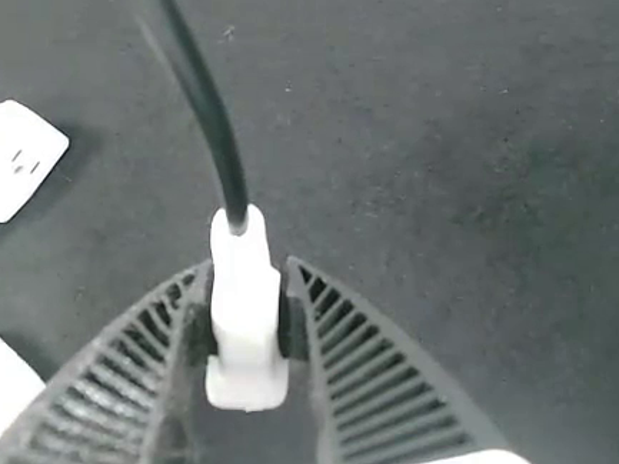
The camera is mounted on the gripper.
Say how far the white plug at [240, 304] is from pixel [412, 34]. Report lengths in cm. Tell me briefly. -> Straight-line distance, the white plug at [240, 304] to pixel [412, 34]: 17.4cm.
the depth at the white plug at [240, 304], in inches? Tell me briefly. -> The estimated depth of the white plug at [240, 304] from the camera is 4.9in.
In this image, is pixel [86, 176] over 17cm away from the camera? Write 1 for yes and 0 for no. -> 1
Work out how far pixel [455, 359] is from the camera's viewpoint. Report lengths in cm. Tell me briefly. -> The camera is separated from pixel [455, 359] by 21.6cm.
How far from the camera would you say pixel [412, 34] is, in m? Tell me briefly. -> Pixel [412, 34] is at a depth of 0.260m.
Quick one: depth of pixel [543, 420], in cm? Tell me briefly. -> Measured from the camera, pixel [543, 420] is 20.3cm away.
